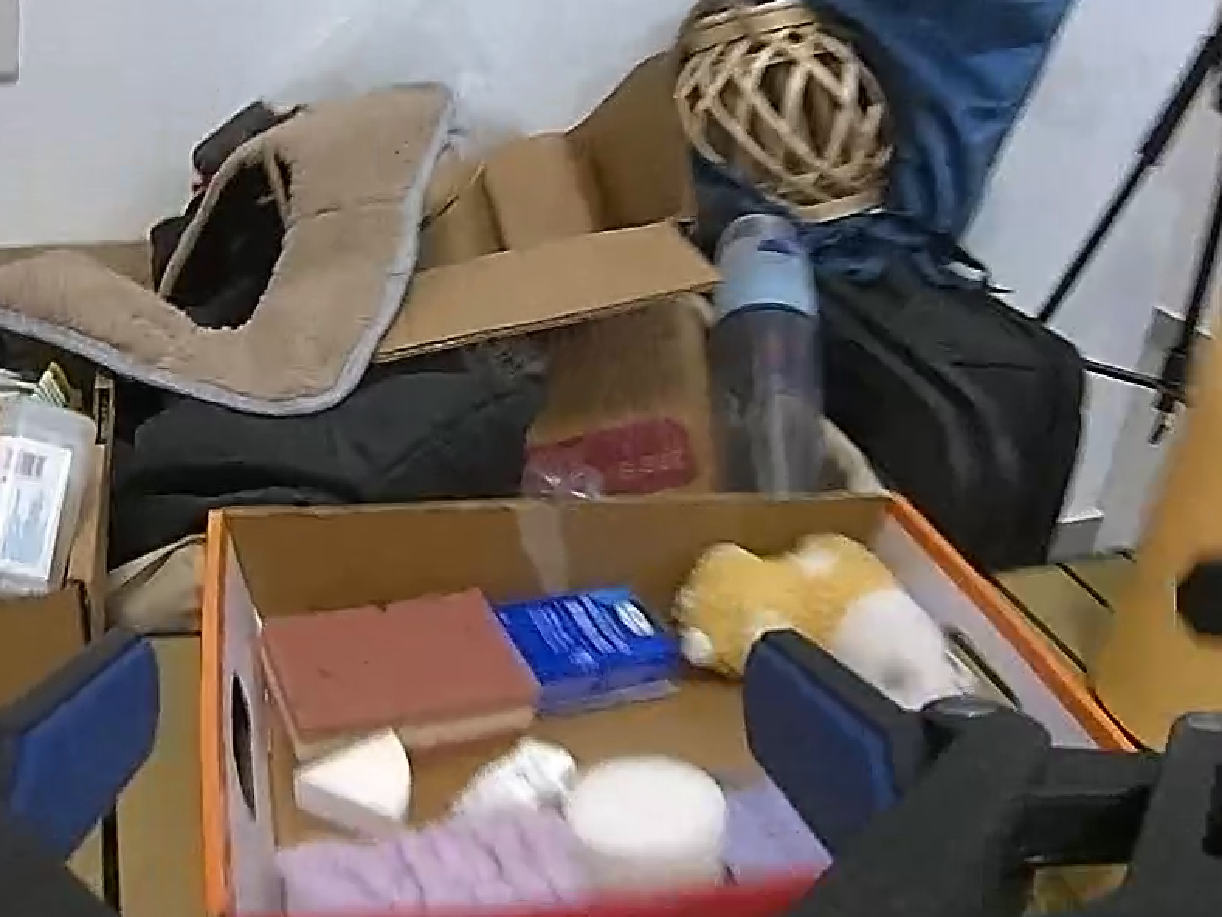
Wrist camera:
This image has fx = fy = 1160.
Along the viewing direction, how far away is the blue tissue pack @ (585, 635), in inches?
19.4 inches.
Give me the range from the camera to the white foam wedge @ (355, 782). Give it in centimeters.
40.5 centimeters.
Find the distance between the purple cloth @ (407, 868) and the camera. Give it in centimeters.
34.7 centimeters.
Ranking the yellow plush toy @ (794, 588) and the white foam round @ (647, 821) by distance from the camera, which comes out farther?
The yellow plush toy.
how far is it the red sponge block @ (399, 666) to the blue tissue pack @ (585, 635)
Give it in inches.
3.4 inches.
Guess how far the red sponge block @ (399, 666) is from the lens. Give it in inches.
18.0 inches.
